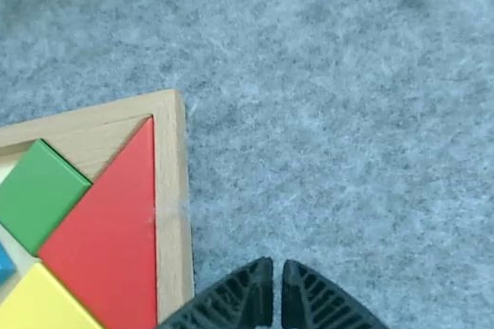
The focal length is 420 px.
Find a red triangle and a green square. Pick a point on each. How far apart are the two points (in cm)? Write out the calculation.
Red triangle: at (99, 251), depth ≈ 15.8 cm
Green square: at (42, 187), depth ≈ 17.0 cm
Difference in the image plane ≈ 3.7 cm
Depth difference = 17.0 − 15.8 = 1.2 cm
Straight-line distance = √(difference in the image plane² + depth difference²) = √(3.7² + 1.2²) = 3.9 cm
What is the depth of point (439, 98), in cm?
15.7
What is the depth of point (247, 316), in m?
0.109
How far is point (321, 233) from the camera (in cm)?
15.3
